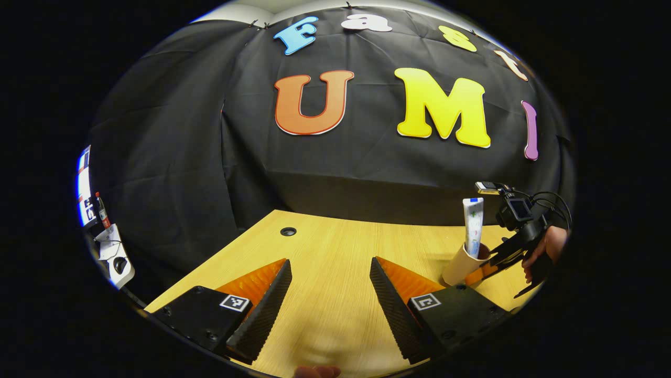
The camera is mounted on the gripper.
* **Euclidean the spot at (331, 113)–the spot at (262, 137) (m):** 0.27
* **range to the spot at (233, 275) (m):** 0.26
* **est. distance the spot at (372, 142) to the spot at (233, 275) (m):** 0.54
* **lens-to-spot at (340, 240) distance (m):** 0.42
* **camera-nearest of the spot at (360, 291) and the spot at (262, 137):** spot at (360, 291)
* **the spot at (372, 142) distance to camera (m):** 0.48
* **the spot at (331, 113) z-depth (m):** 0.49
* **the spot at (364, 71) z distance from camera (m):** 0.43
